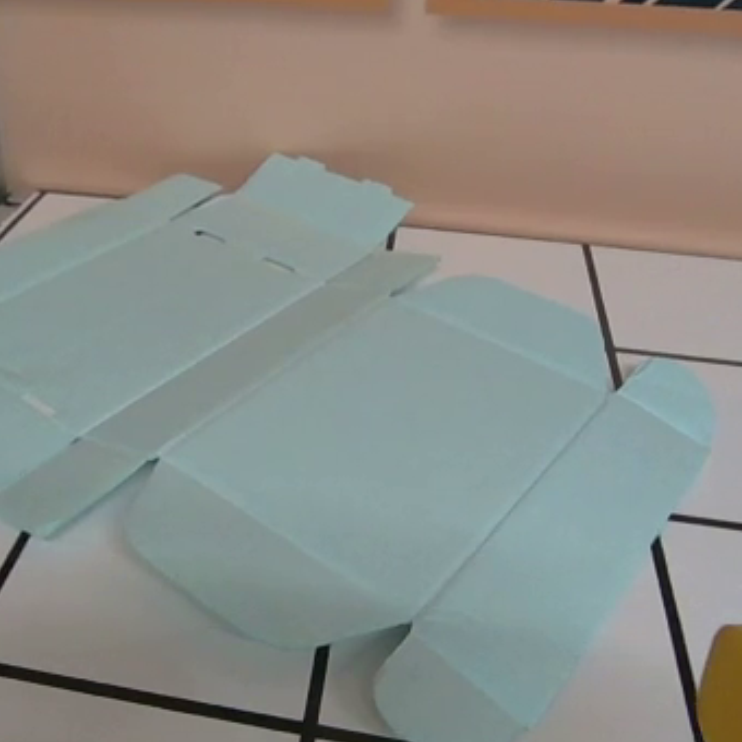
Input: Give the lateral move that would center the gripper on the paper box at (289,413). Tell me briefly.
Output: For the paper box at (289,413): 0.8 cm right.
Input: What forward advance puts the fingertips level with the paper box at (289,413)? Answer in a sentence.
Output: I'd say 21.6 cm.
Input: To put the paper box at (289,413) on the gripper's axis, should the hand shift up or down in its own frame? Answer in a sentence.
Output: Go down.
